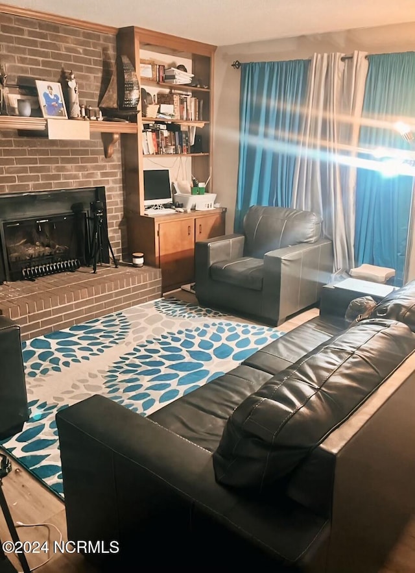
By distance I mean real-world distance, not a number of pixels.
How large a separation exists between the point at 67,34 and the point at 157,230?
1.77 metres

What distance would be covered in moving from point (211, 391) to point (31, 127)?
2612 millimetres

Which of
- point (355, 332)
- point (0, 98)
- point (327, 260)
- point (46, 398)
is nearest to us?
point (355, 332)

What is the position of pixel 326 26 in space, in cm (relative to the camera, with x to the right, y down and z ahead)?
(98, -214, 397)

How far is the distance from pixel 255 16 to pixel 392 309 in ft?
8.96

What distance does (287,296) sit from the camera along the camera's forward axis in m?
3.83

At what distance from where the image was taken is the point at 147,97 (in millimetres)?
4488

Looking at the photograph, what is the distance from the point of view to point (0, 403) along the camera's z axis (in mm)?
2328

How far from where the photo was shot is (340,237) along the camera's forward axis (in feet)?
14.3

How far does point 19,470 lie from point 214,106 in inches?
162

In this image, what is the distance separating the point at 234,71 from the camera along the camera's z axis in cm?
488

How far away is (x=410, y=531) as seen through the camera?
1828 mm

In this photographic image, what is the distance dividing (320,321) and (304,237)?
1.41 metres

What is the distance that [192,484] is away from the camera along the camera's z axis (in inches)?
47.8

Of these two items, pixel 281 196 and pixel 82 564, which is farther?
pixel 281 196

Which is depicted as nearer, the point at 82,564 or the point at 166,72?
the point at 82,564

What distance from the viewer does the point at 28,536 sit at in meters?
1.82

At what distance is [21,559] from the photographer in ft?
5.27

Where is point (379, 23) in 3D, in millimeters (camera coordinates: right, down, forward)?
(1351, -2074, 3783)

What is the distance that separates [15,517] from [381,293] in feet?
8.27

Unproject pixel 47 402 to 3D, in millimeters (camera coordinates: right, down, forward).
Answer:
(-909, 654, 2721)

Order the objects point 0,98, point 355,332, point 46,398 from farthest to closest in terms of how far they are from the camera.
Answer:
point 0,98 > point 46,398 > point 355,332
